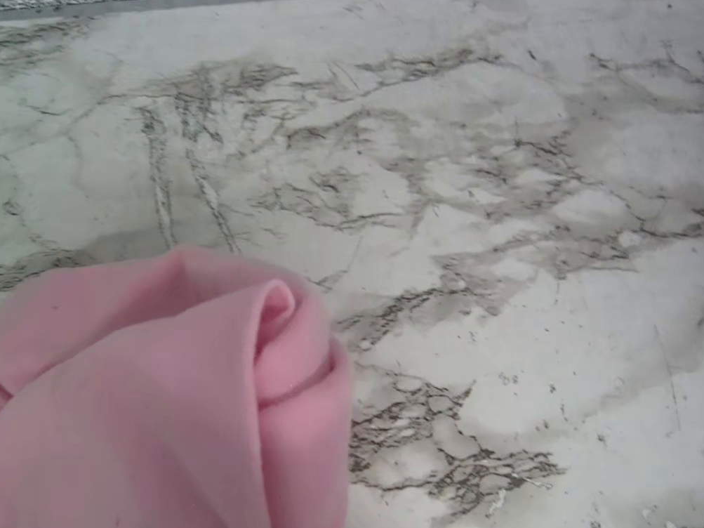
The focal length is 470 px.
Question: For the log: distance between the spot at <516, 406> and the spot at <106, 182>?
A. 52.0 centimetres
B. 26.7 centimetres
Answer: B.

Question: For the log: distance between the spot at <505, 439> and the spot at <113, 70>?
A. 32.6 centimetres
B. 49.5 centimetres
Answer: A.

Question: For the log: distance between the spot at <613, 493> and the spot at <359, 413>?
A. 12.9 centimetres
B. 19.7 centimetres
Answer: A.

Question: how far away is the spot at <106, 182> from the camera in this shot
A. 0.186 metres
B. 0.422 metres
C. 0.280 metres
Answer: C.

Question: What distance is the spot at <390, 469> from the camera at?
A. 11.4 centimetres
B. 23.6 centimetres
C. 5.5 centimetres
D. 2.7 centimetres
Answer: B.

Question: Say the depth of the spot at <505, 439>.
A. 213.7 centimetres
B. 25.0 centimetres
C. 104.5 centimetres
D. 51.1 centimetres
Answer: B.

